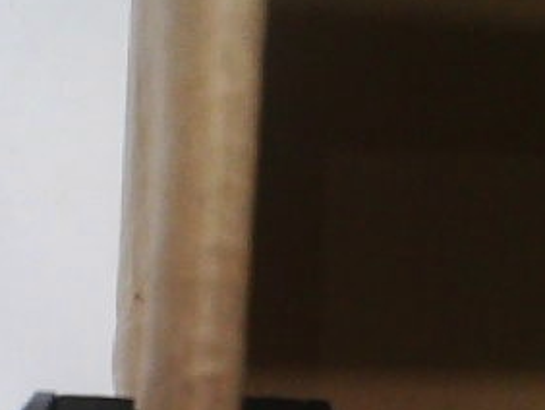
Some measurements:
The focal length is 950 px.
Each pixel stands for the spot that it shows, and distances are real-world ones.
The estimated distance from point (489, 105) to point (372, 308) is 3.4 inches.
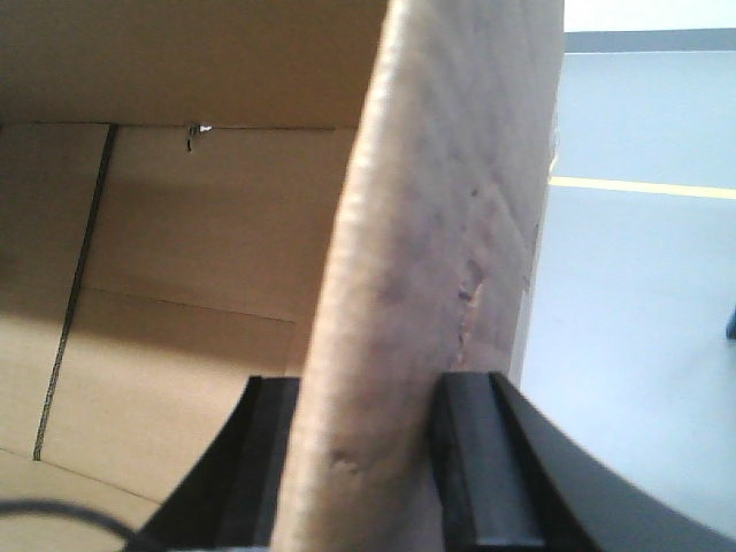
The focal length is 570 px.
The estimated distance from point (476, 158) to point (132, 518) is 12.7 inches.
